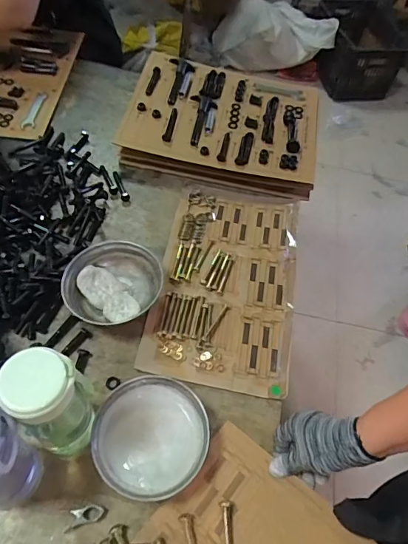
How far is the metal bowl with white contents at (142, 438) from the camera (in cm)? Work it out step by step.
Edge pixels: (150, 375), (150, 502)
Actual size parallel to the image plane: about 16.4 cm
Apparent size = 502 - 375 = 127 px
Focal length: about 420 px
Depth = focal length * actual size / apparent size = 420 * 16.4 / 127 = 54.2 cm
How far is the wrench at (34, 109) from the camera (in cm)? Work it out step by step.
Edge pixels: (43, 93), (24, 129)
Actual size parallel to the image plane: about 8.7 cm
Apparent size = sqrt((43 - 24)^2 + (129 - 93)^2) = 41 px
Depth = focal length * actual size / apparent size = 420 * 8.7 / 41 = 89.1 cm
